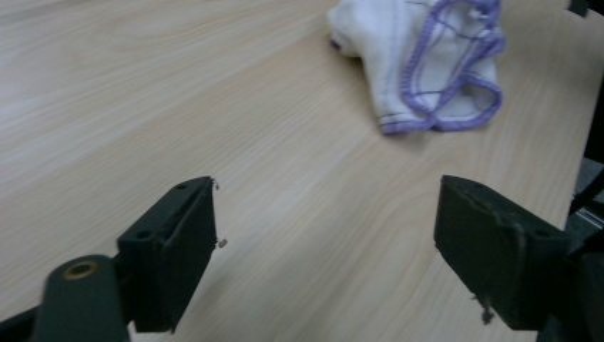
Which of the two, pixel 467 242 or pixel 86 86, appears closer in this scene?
pixel 467 242

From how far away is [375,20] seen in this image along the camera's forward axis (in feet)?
0.577

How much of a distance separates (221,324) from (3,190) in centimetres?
9.7

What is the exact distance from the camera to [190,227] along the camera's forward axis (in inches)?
3.00

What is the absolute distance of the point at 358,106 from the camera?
0.607ft

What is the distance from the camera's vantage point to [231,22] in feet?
0.685

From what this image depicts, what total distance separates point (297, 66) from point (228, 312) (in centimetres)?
14.7

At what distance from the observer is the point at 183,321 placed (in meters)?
0.104

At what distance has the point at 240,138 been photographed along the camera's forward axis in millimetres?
153

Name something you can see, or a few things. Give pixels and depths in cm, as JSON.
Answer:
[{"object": "cloth", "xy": [428, 64], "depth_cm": 17.3}]

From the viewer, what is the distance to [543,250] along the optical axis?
6.1 cm

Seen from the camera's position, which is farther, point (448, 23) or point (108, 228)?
point (448, 23)

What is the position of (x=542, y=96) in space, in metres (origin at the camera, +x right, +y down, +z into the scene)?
(0.182, -0.057, 0.232)

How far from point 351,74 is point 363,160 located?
0.070m

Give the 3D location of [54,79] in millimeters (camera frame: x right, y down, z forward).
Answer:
(-122, -45, 151)

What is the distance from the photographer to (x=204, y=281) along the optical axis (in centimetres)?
11.2

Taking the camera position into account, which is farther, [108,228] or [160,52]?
[160,52]

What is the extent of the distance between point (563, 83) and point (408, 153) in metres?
0.183
